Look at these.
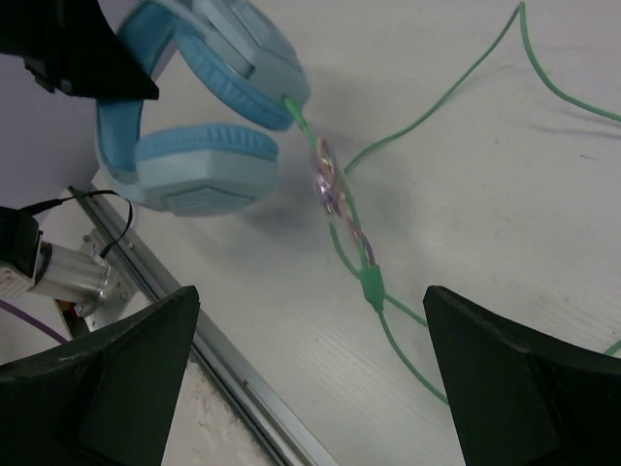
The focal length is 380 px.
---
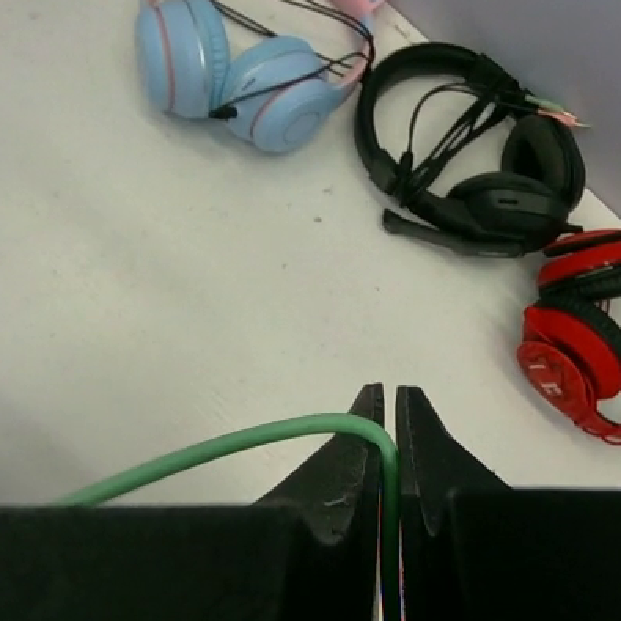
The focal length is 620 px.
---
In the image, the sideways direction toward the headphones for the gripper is right.
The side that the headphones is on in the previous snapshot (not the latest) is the left.
